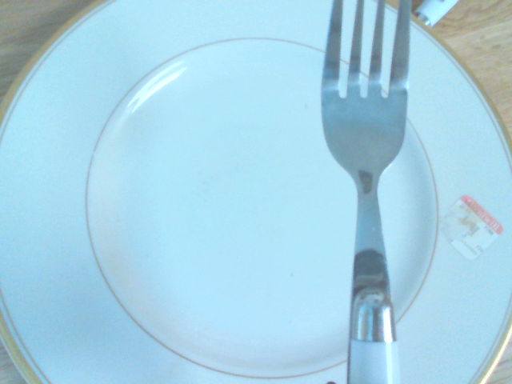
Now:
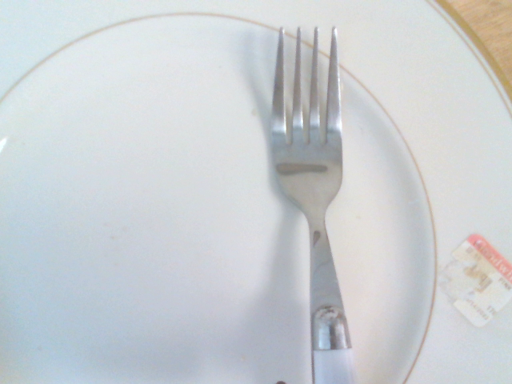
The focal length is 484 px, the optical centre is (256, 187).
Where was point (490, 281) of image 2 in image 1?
[478, 228]
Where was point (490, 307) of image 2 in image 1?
[477, 246]
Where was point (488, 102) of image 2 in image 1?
[474, 105]
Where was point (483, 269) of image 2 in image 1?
[472, 219]
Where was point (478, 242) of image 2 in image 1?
[468, 200]
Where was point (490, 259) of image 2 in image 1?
[477, 213]
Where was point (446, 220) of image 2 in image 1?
[445, 185]
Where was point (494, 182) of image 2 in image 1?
[479, 159]
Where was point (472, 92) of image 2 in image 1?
[463, 97]
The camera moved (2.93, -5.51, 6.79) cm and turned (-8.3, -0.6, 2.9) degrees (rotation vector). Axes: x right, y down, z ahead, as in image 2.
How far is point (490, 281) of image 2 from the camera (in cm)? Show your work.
Match in image 1: (478, 228)
Lens distortion: small
With the camera's turn undone = (478, 228) rotated by (8.3, 0.6, -2.9) degrees = (484, 146)
Disparity in y = 146 - 281 = -135 px
Pixels from centre = 146 - 187 = -41 px
Depth = (focal length · move down - pixels from centre · move ahead) / disparity = (484 · (-5.51) - (-41) · 6.79) / (-135) = (-2666.84 - (-278.39)) / (-135) = -2388.45 / (-135) = 17.7 cm
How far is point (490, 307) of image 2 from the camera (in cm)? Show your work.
Match in image 1: (477, 246)
Lens distortion: small
With the camera's turn undone = (477, 246) rotated by (8.3, 0.6, -2.9) degrees = (483, 164)
Disparity in y = 164 - 307 = -143 px
Pixels from centre = 164 - 187 = -23 px
Depth = (focal length · move down - pixels from centre · move ahead) / disparity = (484 · (-5.51) - (-23) · 6.79) / (-143) = (-2666.84 - (-156.17)) / (-143) = -2510.67 / (-143) = 17.6 cm
